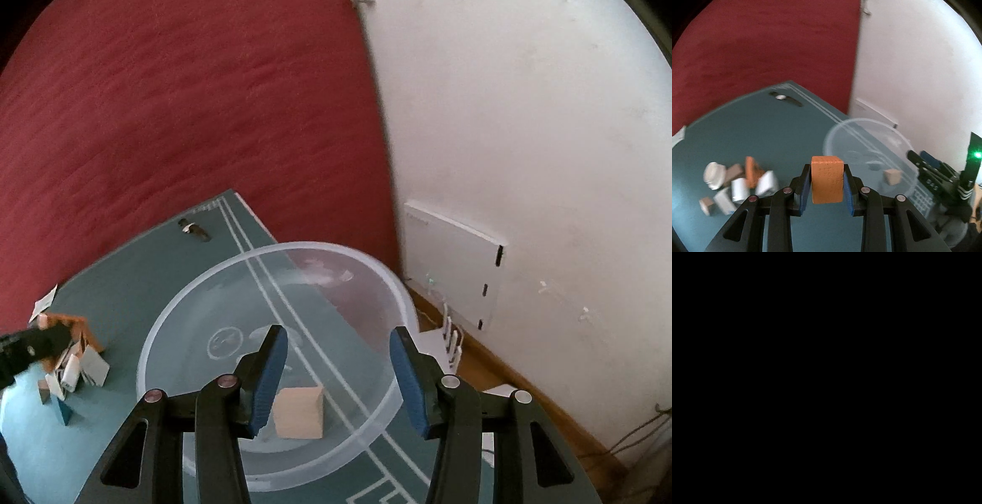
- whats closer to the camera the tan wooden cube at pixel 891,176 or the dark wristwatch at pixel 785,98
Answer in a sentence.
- The tan wooden cube is closest.
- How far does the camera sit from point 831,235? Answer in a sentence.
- That's 0.14 m.
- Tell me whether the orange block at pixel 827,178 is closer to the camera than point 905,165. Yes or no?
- Yes.
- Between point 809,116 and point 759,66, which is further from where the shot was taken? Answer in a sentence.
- It would be point 759,66.
